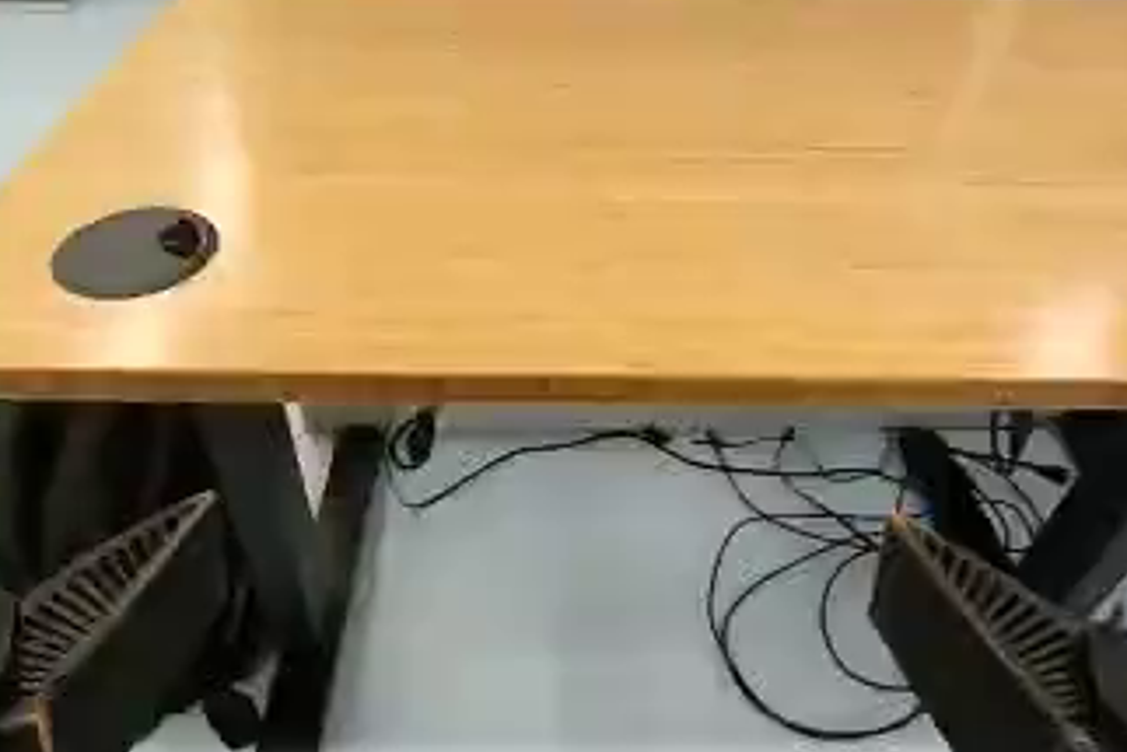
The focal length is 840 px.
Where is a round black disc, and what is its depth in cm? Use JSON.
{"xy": [138, 253], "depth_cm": 48.6}
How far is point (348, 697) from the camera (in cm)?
101.8
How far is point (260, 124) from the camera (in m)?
0.617
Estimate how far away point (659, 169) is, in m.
0.584
